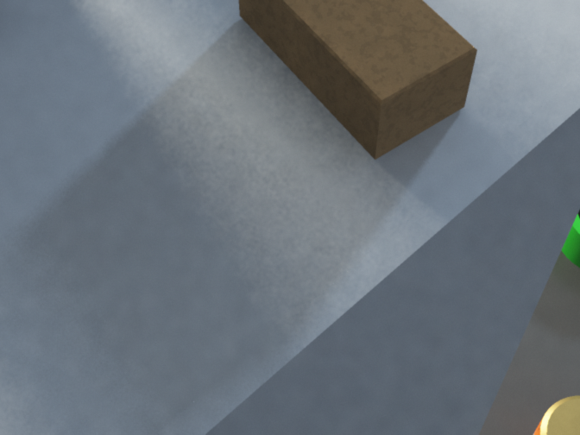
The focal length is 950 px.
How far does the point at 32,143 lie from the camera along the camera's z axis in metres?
0.319

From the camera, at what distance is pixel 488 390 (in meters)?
0.580

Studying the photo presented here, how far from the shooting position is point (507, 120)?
0.323m

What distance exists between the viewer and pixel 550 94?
0.329m

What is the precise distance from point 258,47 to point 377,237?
0.293 feet

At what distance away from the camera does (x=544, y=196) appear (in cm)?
36.8

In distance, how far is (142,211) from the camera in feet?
0.996

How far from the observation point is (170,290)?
28.8 centimetres

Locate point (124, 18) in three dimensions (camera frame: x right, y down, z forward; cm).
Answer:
(-6.1, -7.3, 35.0)

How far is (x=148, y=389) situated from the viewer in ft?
0.887

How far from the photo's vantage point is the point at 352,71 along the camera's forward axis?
0.971 feet

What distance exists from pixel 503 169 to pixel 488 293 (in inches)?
4.26

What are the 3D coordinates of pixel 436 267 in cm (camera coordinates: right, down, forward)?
(5.0, 1.7, 32.2)

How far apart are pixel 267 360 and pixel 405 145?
0.090 m

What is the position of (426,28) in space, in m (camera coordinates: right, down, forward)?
(0.044, -0.061, 0.306)
